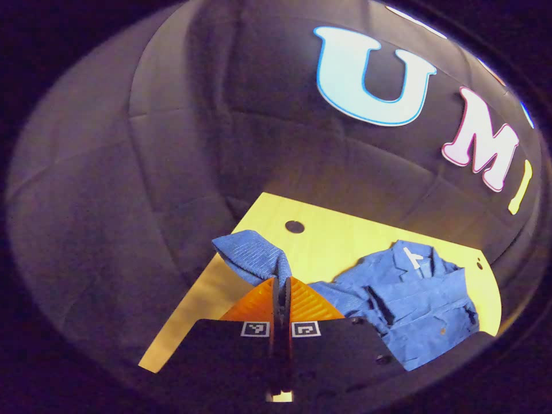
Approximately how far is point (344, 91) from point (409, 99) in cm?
16.0

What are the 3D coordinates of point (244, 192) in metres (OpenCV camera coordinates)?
(-0.093, -0.050, 0.535)

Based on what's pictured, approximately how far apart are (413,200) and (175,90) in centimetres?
71.8

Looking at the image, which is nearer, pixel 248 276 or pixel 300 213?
pixel 248 276

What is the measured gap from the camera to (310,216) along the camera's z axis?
526 millimetres

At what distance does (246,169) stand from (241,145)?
0.255 ft

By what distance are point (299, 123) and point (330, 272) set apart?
15.55 inches

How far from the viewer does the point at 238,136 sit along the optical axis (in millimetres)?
413

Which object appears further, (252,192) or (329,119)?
(252,192)

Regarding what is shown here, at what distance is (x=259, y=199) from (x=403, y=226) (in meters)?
0.494

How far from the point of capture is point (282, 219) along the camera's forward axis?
0.508 m

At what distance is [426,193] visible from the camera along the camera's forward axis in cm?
40.6

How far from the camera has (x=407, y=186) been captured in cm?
41.1

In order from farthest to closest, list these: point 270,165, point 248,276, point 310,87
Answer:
point 270,165, point 310,87, point 248,276

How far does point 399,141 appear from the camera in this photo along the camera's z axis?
33.9 cm

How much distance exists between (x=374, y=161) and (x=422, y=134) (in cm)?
16.1

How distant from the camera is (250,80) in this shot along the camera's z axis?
1.016ft

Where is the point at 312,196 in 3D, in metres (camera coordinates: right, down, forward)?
(0.103, -0.033, 0.513)

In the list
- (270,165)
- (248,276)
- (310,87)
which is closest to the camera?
(248,276)

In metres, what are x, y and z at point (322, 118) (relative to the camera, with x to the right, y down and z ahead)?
(0.100, -0.221, 0.353)

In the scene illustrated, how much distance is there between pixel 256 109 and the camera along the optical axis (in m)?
0.360

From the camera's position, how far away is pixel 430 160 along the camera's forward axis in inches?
13.27
